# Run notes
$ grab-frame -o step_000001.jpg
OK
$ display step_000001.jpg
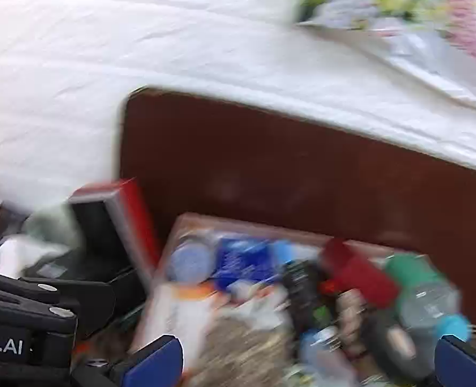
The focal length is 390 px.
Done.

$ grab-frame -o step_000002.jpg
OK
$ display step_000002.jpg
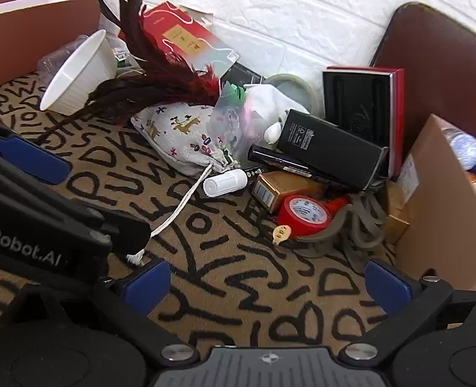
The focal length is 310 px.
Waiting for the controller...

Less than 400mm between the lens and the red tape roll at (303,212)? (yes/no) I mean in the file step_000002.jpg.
yes
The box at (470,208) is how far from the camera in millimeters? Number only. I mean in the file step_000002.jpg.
180
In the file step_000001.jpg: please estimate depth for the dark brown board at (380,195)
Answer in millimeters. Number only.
439
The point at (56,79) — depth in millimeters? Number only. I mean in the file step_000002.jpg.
336
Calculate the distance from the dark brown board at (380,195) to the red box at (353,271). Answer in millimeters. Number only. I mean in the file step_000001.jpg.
111
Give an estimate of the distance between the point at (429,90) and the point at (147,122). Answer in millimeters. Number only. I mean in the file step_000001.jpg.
319
